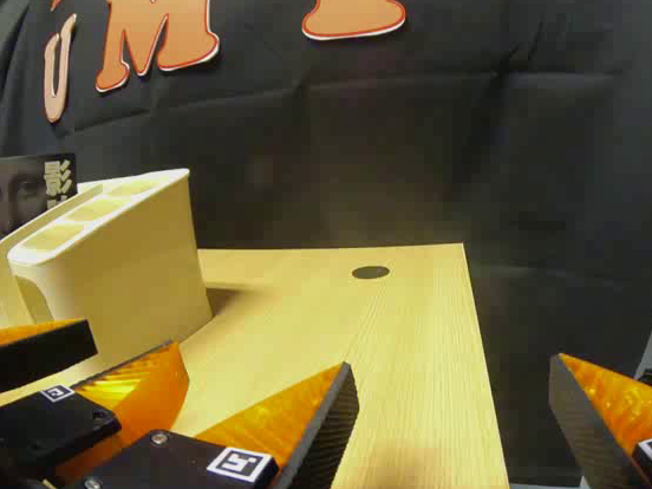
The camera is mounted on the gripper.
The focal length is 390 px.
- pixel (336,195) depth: 62.3 centimeters.
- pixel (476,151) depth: 54.0 centimeters.
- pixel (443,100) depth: 51.9 centimeters.
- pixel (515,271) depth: 59.3 centimeters.
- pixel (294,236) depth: 67.5 centimeters.
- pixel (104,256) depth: 27.3 centimeters.
